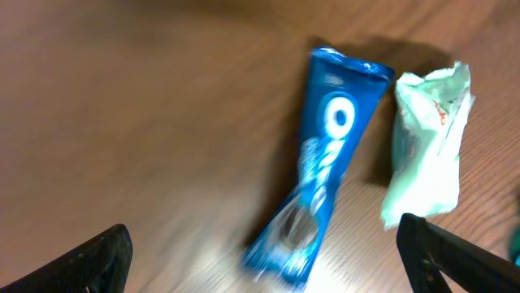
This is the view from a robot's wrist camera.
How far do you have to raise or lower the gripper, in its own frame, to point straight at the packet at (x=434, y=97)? Go 0.024 meters up.
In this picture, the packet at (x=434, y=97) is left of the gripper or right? Confirmed: right.
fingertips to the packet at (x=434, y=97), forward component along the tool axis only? The packet at (x=434, y=97): 0.116 meters.
